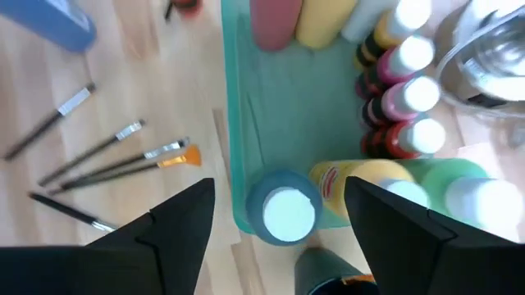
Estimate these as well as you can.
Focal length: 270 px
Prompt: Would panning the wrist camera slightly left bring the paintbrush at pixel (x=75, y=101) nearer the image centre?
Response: Yes.

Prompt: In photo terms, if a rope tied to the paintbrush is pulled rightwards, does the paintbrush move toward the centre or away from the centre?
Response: Toward the centre.

